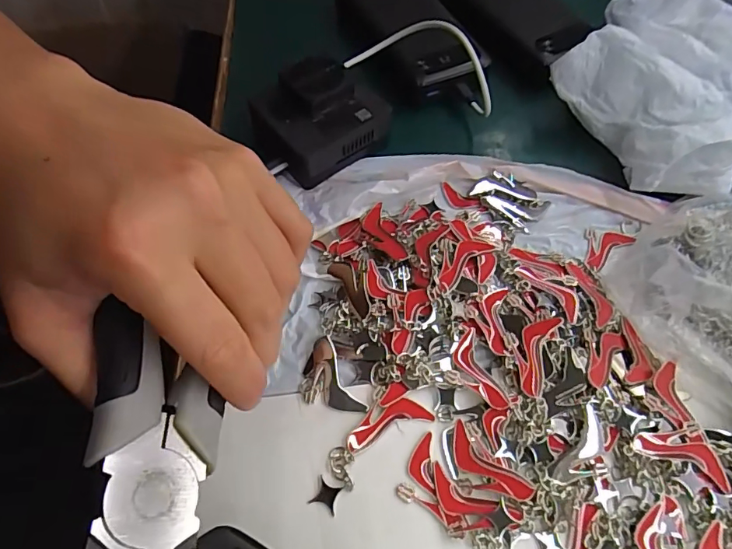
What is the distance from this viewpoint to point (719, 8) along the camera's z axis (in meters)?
0.338

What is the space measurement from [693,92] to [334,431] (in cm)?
31.4

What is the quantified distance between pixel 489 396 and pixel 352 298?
9.5cm

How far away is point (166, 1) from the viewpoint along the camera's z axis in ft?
2.820

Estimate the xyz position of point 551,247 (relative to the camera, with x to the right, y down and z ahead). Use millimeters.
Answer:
(121, -17, 302)

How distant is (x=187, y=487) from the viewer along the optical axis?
14.2 centimetres

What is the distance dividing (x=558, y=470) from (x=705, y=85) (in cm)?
26.7

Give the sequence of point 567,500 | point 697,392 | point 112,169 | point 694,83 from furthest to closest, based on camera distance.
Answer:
point 694,83 > point 697,392 > point 567,500 > point 112,169

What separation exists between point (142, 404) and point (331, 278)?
0.157m

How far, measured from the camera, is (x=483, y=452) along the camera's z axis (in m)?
0.234

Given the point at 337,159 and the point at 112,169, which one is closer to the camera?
the point at 112,169

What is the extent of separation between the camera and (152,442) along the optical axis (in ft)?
0.463

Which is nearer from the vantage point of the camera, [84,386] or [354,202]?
[84,386]

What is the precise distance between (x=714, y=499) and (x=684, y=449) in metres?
0.024

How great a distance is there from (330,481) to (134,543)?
0.381 ft

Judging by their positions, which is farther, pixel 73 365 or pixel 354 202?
pixel 354 202

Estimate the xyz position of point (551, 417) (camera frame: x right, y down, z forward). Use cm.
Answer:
(9.7, 7.4, 24.0)

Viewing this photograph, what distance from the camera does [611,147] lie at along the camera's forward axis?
328 millimetres

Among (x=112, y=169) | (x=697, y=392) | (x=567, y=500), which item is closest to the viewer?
(x=112, y=169)

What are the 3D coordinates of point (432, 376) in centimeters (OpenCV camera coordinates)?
(3.7, 5.6, 25.3)

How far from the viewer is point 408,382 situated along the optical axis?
0.251 m

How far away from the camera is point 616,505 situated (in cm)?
22.5

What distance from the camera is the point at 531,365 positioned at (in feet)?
0.821
